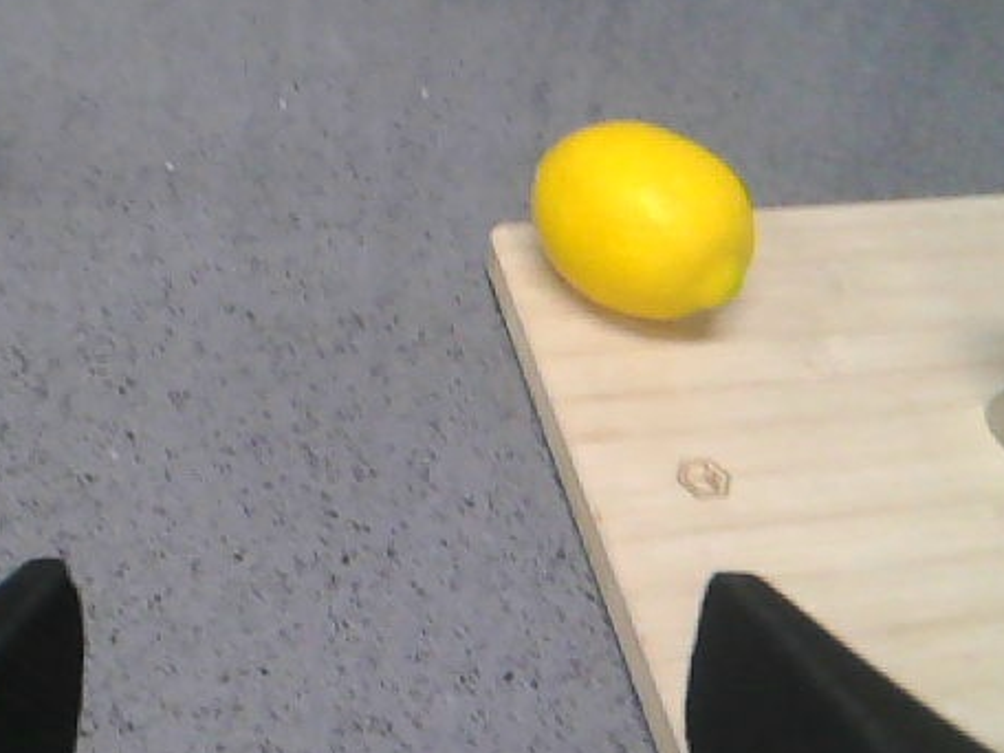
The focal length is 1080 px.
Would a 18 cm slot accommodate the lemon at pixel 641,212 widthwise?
yes

